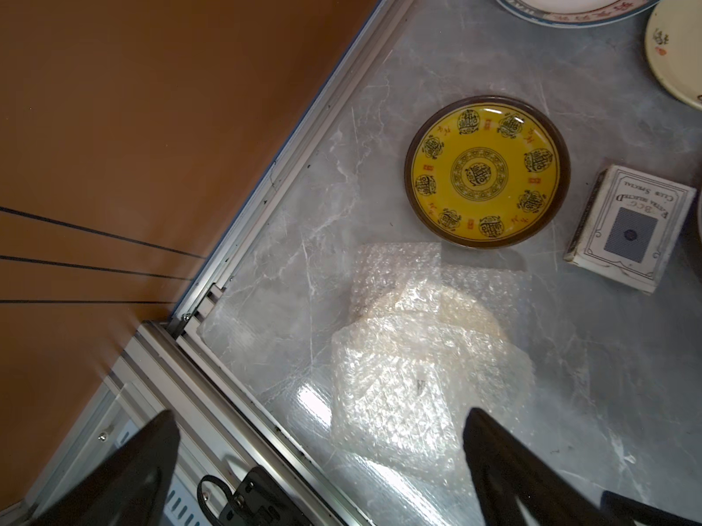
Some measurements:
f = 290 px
does the surface at (521, 328) sit closer to the lens than the surface at (462, 368) does
Return a boolean. False
Of the playing-card box at (630, 227) and the surface at (162, 341), which sits deeper in the scene? Tell me briefly. Looks like the surface at (162, 341).
How far does the surface at (66, 399) lie from the point of view of this shot? Report lengths in meters. Answer in a sentence. I'd estimate 0.315m.
Would you say the surface at (382, 341) lies more than 0.61m from where the camera is? Return a boolean. False
